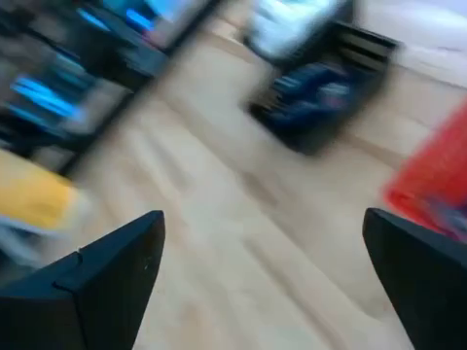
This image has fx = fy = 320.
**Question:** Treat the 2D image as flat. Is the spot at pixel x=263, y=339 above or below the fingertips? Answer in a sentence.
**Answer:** In the 2D image, the spot at pixel x=263, y=339 is below the fingertips.

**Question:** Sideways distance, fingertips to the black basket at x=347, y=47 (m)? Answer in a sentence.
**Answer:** I need to move sideways to line up with the black basket at x=347, y=47, and the move is 0.117 m right.

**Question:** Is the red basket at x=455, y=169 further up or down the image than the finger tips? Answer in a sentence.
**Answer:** The red basket at x=455, y=169 is further up in the image.

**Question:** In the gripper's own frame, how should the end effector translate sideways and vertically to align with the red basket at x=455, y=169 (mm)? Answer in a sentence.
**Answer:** The alignment correction needed for the red basket at x=455, y=169 in gripper coordinates is 179 mm right and 39 mm down.

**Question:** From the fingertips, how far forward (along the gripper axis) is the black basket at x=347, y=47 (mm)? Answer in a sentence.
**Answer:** The forward offset of the black basket at x=347, y=47 from the gripper's fingertips along the gripper's pointing direction is 318 mm.

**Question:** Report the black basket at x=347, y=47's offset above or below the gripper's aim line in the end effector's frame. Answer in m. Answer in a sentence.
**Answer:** The up/down move of the end effector in its own frame that lines it up with the black basket at x=347, y=47 is 0.065 m up.

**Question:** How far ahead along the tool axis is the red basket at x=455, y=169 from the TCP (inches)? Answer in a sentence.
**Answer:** The fingertips would draw even with the red basket at x=455, y=169 after a forward move of 6.6 in.

